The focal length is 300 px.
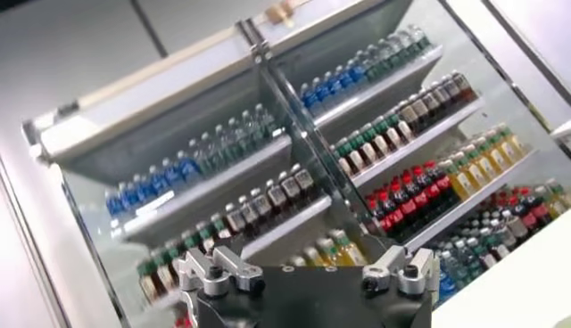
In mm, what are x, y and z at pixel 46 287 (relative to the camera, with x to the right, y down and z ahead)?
(-1335, 662, 1628)

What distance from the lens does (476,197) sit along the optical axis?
4.309 ft

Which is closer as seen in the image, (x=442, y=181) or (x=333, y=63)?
(x=442, y=181)

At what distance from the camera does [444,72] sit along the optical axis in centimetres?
162.4

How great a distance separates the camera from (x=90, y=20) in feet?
6.928

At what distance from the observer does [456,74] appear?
152.2 cm

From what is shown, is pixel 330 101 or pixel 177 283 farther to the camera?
pixel 330 101

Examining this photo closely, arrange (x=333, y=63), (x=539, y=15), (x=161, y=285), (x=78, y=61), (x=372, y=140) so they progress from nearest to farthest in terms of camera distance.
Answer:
(x=161, y=285) → (x=372, y=140) → (x=333, y=63) → (x=78, y=61) → (x=539, y=15)

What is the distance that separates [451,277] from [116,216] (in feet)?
4.762

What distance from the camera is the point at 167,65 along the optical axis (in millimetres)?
1256

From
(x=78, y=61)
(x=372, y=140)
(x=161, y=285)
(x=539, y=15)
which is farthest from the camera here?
(x=539, y=15)

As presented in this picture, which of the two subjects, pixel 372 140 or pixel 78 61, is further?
pixel 78 61

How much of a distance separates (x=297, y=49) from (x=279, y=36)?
12.0 centimetres

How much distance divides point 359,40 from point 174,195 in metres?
1.260

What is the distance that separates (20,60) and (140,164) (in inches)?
55.68

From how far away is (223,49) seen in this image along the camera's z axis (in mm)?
1305

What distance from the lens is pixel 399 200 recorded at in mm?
1337

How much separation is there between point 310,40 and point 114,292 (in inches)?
54.00

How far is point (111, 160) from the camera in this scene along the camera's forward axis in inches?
53.24

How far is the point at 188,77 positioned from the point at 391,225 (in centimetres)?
108.7

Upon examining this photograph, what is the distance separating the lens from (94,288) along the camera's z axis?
1714 mm

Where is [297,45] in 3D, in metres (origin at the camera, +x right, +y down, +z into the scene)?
(0.057, -0.596, 1.425)

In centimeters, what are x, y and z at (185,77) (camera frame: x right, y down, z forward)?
(-43.0, -39.1, 125.2)
